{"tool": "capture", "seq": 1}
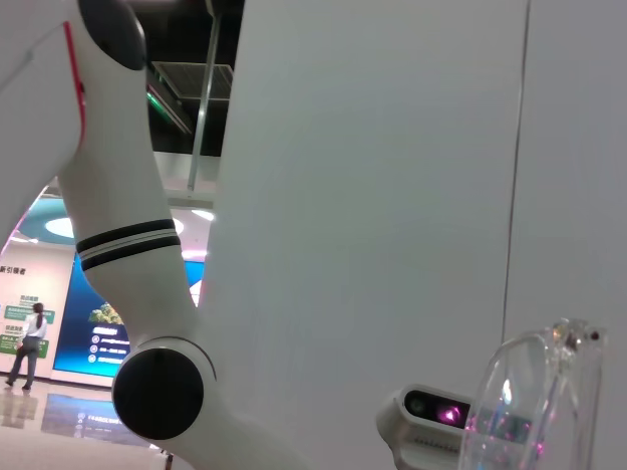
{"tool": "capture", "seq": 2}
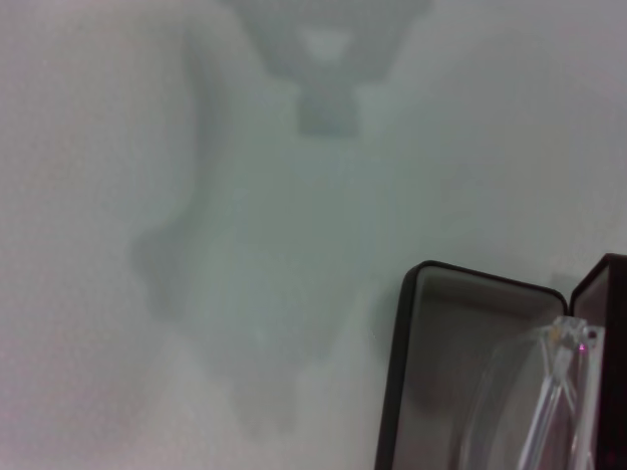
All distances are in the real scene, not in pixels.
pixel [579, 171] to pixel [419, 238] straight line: 3 inches
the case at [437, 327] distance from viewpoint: 10 inches
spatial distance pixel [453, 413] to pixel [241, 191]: 5 inches
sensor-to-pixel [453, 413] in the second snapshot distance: 10 inches
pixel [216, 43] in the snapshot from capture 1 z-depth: 123 inches
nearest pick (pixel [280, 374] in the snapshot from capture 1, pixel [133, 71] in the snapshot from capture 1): pixel [133, 71] in the snapshot from capture 1
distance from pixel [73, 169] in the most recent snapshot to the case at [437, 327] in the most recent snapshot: 6 inches
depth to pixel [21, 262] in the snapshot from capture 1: 214 inches
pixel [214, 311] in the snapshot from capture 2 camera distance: 9 inches
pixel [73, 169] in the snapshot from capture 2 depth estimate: 9 inches
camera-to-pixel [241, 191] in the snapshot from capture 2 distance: 10 inches
